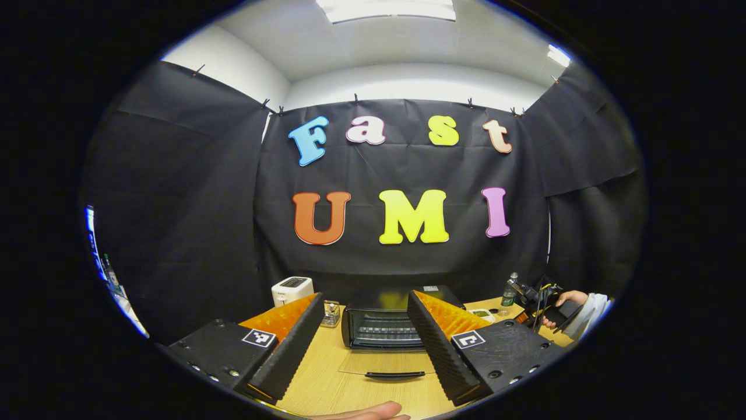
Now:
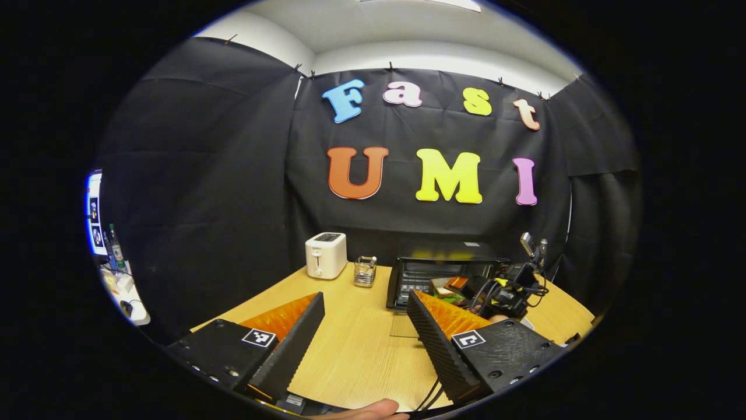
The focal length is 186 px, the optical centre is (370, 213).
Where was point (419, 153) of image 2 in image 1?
[382, 195]
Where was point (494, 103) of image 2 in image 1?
[462, 130]
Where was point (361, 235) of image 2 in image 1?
[328, 278]
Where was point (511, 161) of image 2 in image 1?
[479, 193]
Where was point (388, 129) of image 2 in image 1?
[351, 171]
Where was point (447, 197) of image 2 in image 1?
[412, 239]
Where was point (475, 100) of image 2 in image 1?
[441, 129]
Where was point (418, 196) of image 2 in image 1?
[382, 240]
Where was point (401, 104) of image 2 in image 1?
[364, 142]
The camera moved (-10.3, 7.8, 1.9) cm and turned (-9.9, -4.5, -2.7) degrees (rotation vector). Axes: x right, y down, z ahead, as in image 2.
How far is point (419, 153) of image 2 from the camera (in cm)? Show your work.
Match in image 1: (382, 195)
Lens distortion: too large to triangulate
Estimated depth: about 81.1 cm
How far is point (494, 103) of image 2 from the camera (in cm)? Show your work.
Match in image 1: (462, 130)
Lens distortion: too large to triangulate
Estimated depth: about 73.6 cm
